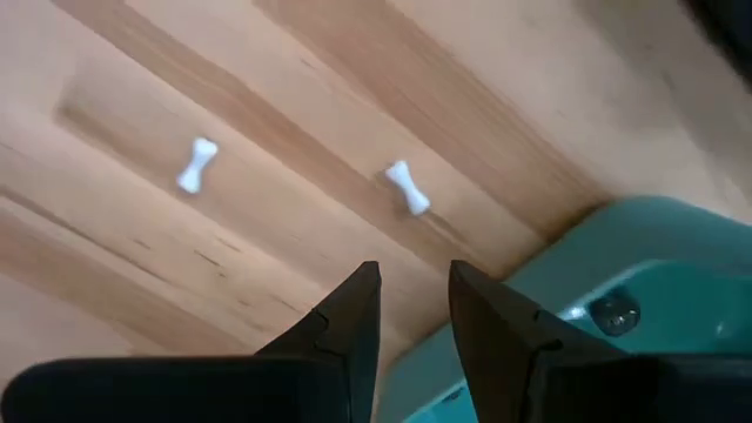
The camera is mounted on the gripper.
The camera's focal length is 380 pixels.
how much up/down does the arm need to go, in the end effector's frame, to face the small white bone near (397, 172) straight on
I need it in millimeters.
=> Up: 14 mm.
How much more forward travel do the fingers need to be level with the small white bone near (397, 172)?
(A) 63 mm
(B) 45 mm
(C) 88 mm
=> (A) 63 mm
